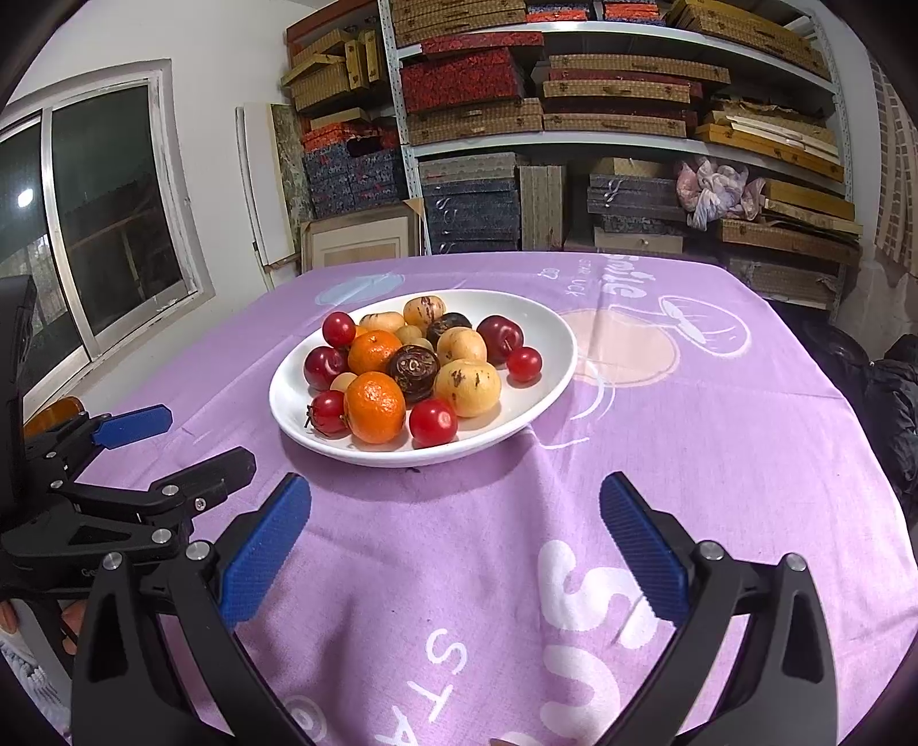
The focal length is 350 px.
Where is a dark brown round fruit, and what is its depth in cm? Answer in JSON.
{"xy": [412, 369], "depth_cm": 26.1}
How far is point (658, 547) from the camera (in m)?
0.070
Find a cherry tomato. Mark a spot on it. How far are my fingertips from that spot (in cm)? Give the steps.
Where the fingertips would meet: pixel (457, 475), depth: about 12.9 cm
Cherry tomato: pixel (431, 420), depth: about 21.4 cm
Forward = object depth - fingertip depth = 21.4 - 12.9 = 8.5 cm
Right of the fingertips: about -1.5 cm
Down from the fingertips: about -1.0 cm
Straight-line distance = sqrt(forward^2 + right^2 + down^2) = sqrt(8.5^2 + (-1.5)^2 + (-1.0)^2) = 8.7 cm
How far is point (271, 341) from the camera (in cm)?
45.1
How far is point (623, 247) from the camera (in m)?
1.131
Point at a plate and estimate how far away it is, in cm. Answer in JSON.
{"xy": [546, 333], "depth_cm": 30.5}
